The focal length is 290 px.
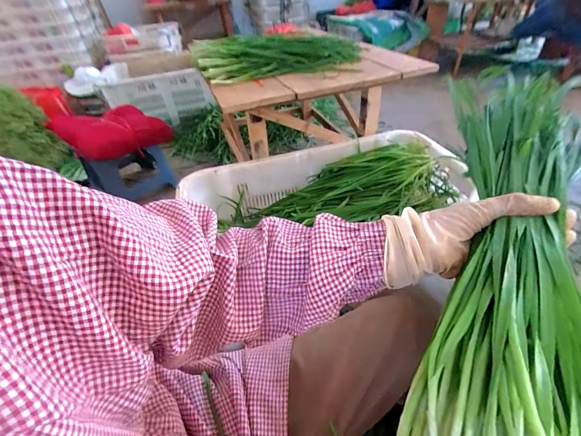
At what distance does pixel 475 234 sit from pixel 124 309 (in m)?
0.293

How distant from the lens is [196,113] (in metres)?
1.949

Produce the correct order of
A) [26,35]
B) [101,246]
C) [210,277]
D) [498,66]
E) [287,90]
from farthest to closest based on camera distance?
[498,66] → [26,35] → [287,90] → [210,277] → [101,246]

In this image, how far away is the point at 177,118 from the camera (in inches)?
75.57

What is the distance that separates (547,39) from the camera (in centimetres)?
195.1

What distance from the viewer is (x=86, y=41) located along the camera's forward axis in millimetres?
2076

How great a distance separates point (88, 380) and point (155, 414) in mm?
131

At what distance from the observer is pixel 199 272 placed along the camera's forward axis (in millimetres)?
212

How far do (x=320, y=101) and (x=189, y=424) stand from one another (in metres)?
2.121

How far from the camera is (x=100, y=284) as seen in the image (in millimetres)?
191

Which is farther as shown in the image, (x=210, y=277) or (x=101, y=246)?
(x=210, y=277)

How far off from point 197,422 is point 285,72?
0.907m

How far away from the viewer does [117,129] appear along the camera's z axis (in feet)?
4.087

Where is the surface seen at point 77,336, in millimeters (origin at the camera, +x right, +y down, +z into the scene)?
(-127, 70, 174)

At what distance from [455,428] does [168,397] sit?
273 millimetres

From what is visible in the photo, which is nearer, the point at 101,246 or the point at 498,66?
the point at 101,246

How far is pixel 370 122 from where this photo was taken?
3.467 feet

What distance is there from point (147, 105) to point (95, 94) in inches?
16.69

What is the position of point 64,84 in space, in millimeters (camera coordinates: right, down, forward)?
(-1579, -933, 2042)

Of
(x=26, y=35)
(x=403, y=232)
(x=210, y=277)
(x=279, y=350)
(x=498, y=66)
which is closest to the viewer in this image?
(x=210, y=277)

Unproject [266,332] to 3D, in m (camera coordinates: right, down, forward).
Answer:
(-0.025, 0.119, 0.305)

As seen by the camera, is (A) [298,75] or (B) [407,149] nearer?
(B) [407,149]

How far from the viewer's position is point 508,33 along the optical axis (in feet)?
6.547
